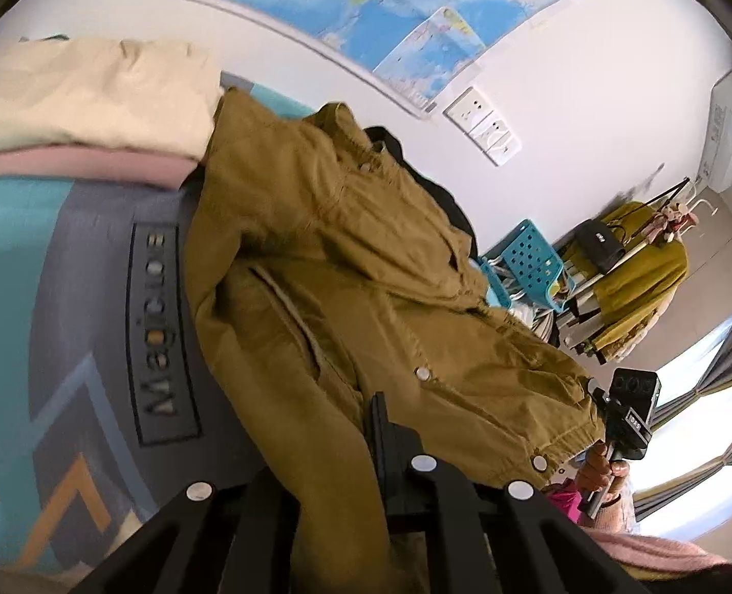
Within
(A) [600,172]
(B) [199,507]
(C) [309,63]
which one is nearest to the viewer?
(B) [199,507]

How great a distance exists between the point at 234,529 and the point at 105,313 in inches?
6.11

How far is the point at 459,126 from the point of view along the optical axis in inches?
22.11

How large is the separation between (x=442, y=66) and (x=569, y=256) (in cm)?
97.6

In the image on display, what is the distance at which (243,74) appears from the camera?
0.362m

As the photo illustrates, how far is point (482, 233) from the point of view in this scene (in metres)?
0.910

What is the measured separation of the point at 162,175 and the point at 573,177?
1028 millimetres

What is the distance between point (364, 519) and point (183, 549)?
0.138ft

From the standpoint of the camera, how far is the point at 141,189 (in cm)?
20.1

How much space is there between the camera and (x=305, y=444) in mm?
73

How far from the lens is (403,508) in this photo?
6.3 centimetres

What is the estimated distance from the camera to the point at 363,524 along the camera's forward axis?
60mm

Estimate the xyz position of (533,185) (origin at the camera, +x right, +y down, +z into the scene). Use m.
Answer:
(0.476, -0.328, 0.773)

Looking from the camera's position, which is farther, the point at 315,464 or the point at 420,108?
the point at 420,108

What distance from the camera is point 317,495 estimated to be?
63 millimetres

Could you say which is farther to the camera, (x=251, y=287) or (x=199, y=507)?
(x=251, y=287)

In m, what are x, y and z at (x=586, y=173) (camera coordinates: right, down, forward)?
(0.704, -0.414, 0.773)

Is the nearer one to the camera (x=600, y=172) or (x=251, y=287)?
(x=251, y=287)

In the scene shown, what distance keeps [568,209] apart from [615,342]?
1.798 ft

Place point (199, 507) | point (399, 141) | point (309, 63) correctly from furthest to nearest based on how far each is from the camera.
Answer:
point (399, 141) > point (309, 63) > point (199, 507)

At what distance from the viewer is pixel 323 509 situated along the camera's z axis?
0.061 m

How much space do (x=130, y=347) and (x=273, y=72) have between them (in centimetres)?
44.6

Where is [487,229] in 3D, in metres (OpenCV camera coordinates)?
(0.372, -0.211, 0.904)
